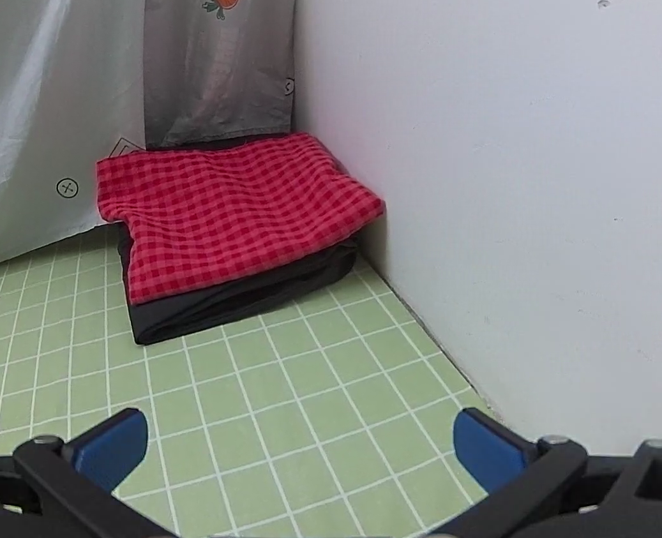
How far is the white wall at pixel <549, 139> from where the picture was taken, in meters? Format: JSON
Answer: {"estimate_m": 0.240}
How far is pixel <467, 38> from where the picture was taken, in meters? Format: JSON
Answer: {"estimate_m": 0.279}
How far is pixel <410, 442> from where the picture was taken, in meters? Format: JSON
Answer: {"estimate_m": 0.324}
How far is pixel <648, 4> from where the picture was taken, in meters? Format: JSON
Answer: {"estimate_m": 0.151}
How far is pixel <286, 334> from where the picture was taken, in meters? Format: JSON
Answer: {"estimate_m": 0.426}
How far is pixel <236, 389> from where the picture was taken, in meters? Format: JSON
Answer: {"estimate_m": 0.370}
